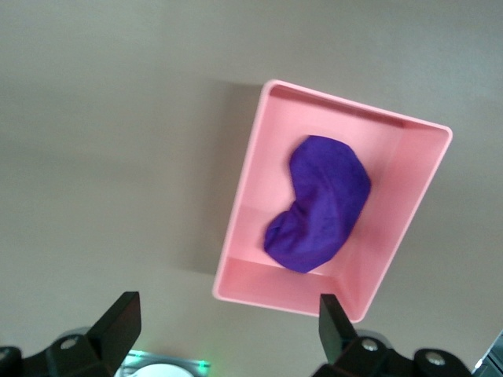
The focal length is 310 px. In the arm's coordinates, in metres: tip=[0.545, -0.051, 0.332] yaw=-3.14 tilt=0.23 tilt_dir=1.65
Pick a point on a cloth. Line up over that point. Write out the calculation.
Cloth: at (306, 235)
Going straight down, the gripper lands at: (239, 155)
Gap right in the picture ≈ 0.106 m
Gap up in the picture ≈ -0.127 m
Picture right, in the arm's axes = (cos(yaw), sin(yaw)) = (cos(-3.14), sin(-3.14)) = (-1.000, -0.002)
Picture up, in the arm's axes = (-sin(yaw), cos(yaw)) = (0.002, -1.000)
Move = gap right · picture right + gap up · picture up = 0.106 · (-1.000, -0.002) + (-0.127) · (0.002, -1.000) = (-0.106, 0.127) m
Target = tip + move = (0.545, -0.051) + (-0.106, 0.127) = (0.439, 0.076) m
Length of the move = √((-0.106)² + 0.127²) = 0.165 m
Lined up already (within 0.02 m)? 0.165 ≥ 0.02, so no
